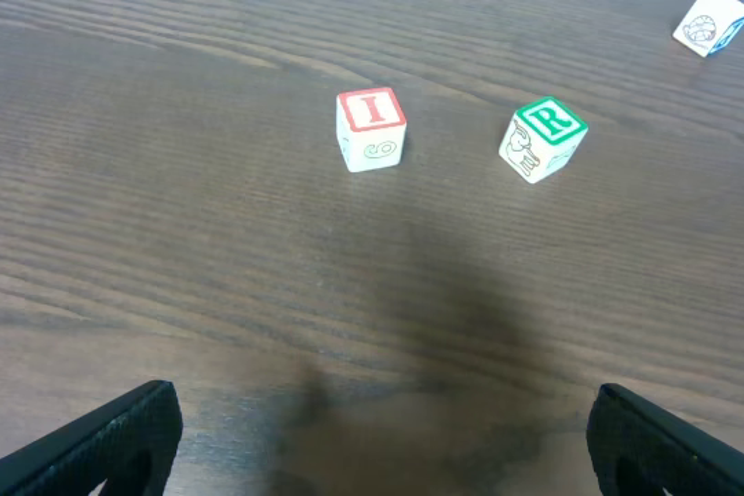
find the forward offset of the block near (372, 123) from the fingertips along the gripper's pointing direction
A rough figure will do. Around 0.16 meters.
Is the block near (372, 123) higher or lower than the gripper's aim point in the wrist camera, and by what distance? A rough figure will do. 0.03 meters up.
